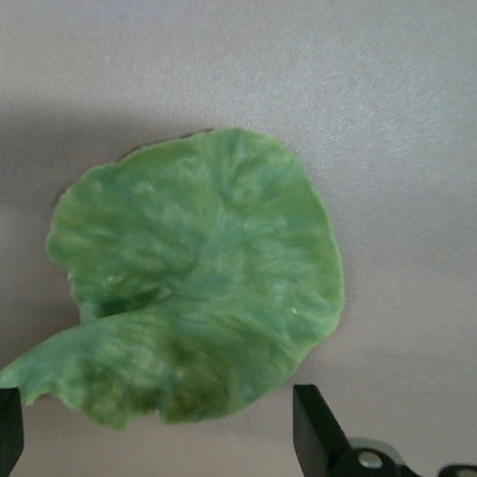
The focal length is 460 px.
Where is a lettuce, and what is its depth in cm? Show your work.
Position in the image: (194, 246)
Edges: (144, 413), (244, 130)
Size in pixels = √((244 - 144)² + (413 - 130)²) = 300 px
Actual size ≈ 10.7 cm
Depth = focal length · actual size / size in pixels = 460 · 10.7 / 300 = 16.4 cm
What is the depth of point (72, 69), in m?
0.168
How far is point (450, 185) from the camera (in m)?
0.176
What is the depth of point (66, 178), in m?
0.176
